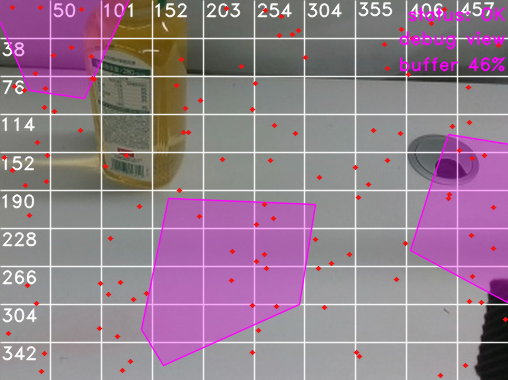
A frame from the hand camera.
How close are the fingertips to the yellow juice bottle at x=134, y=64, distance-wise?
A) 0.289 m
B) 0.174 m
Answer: A
